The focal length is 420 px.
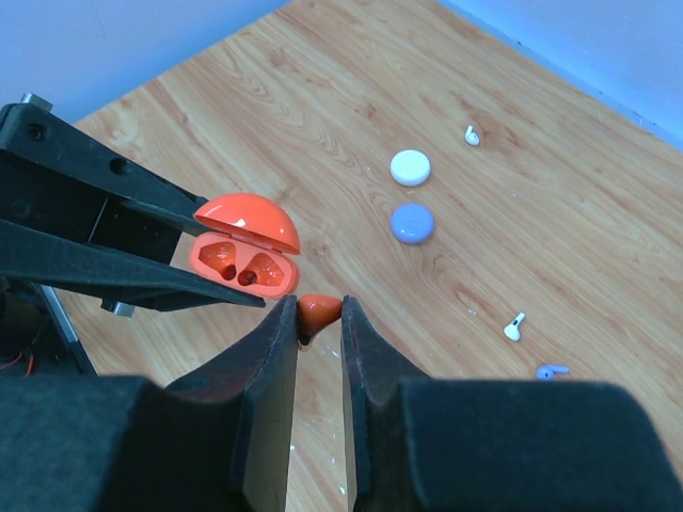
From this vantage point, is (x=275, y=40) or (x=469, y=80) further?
(x=275, y=40)

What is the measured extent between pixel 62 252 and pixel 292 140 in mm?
429

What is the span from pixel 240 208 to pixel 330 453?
0.31m

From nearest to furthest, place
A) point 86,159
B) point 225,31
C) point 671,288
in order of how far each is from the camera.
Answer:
1. point 86,159
2. point 671,288
3. point 225,31

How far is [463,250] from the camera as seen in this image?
0.48 meters

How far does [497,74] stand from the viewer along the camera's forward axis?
0.60 metres

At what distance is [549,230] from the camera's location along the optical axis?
48.2 cm

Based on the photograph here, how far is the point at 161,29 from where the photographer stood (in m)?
0.64

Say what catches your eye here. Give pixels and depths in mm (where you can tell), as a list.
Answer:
- pale purple earbud (550,371)
- white earbud (514,325): 425 mm

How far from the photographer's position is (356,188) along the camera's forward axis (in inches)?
20.77

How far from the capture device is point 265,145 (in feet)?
1.87

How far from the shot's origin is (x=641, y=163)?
1.687ft

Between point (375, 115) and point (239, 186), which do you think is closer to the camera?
point (239, 186)

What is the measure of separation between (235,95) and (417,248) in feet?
1.19

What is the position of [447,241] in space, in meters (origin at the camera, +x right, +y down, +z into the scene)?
(0.127, -0.014, 0.485)

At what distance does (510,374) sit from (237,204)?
1.166 ft

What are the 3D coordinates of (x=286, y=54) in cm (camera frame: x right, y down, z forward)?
(-8.2, -31.3, 65.1)

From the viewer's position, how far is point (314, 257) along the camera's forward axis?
1.600ft
